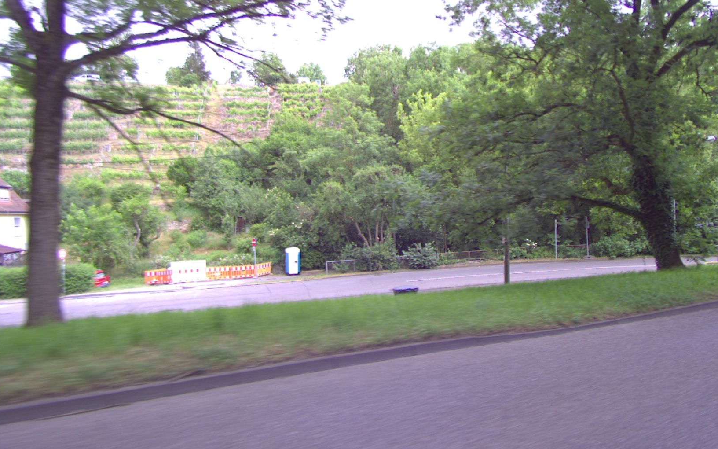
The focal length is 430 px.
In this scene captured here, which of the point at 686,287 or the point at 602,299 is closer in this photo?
the point at 602,299

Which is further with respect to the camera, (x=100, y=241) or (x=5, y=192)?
(x=5, y=192)

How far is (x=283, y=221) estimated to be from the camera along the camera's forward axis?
126 feet

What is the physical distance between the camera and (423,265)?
30457 millimetres

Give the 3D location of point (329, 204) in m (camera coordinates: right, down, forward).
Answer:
(-1.99, -1.36, 30.04)

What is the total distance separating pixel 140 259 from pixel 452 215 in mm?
31380

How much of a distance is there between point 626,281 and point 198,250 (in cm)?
4128

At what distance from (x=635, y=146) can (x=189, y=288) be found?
25134 millimetres

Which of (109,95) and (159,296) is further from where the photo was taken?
(159,296)

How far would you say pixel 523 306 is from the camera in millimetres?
6856

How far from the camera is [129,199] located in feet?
133

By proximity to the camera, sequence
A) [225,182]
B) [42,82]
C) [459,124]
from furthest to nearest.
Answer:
1. [225,182]
2. [459,124]
3. [42,82]

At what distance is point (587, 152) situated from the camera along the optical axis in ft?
33.9

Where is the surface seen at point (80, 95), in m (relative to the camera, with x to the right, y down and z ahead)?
(-4.44, -1.98, 7.11)

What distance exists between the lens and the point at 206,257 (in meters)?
40.7

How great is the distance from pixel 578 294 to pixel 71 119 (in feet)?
264

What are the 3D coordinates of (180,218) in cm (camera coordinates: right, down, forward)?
(-1977, -62, 4905)

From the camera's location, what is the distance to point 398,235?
42.3 metres

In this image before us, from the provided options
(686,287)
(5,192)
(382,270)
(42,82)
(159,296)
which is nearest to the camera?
(42,82)

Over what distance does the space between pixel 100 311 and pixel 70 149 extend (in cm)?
5151

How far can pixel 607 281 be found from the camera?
872cm

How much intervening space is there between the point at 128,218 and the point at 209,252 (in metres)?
7.51

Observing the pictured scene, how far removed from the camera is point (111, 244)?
115 feet
